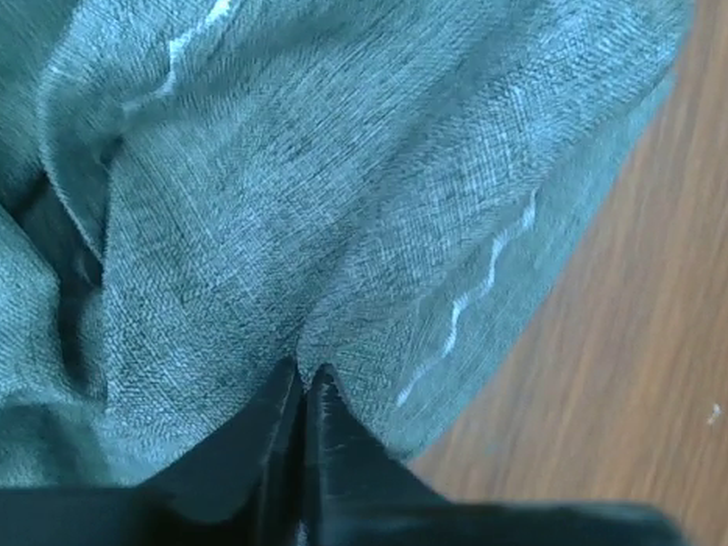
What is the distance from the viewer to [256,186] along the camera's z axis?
0.137m

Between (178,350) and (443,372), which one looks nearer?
(178,350)

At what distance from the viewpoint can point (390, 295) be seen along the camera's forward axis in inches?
5.20

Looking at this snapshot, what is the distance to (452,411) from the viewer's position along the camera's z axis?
0.169 metres

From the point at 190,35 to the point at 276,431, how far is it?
0.082 m

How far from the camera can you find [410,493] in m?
0.073

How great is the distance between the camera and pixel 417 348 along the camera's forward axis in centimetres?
14.7

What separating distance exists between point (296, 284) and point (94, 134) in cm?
5.7

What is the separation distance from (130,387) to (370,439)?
0.070 meters

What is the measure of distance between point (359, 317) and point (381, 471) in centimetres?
5.5

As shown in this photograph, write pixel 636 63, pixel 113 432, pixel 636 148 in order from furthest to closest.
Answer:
1. pixel 636 148
2. pixel 113 432
3. pixel 636 63

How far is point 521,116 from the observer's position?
0.401ft

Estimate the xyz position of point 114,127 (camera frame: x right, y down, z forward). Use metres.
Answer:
(-0.056, -0.033, 0.135)

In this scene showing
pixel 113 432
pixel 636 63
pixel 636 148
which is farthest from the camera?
pixel 636 148

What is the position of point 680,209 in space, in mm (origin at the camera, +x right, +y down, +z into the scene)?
(92, -18, 179)

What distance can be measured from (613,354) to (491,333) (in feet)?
0.161

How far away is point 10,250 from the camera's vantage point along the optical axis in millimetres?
138

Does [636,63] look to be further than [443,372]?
No

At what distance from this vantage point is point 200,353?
13.8cm

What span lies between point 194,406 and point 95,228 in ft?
0.162

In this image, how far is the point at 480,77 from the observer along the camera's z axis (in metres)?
0.126

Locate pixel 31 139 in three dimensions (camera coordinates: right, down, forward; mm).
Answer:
(-87, -35, 155)

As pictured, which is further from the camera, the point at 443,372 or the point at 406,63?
the point at 443,372
